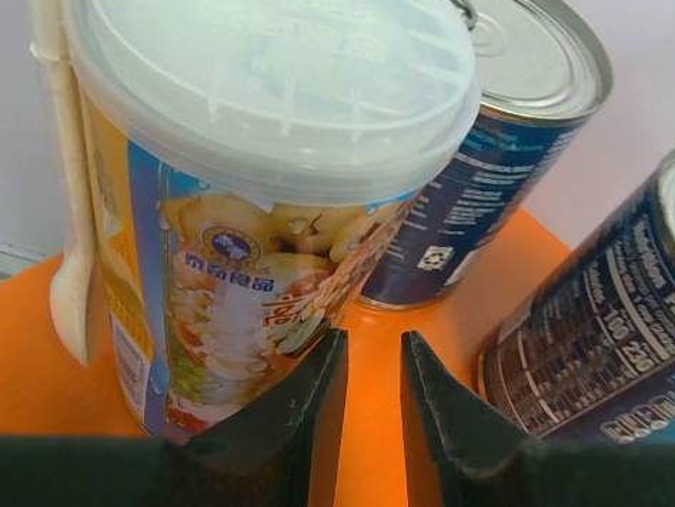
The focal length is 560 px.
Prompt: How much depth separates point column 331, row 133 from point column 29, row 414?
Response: approximately 10.5 cm

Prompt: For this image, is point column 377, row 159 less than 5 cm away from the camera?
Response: no

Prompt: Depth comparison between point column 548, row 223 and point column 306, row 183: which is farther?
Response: point column 548, row 223

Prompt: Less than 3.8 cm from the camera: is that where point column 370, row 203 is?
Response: no

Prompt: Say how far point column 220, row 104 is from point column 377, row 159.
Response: approximately 2.2 cm

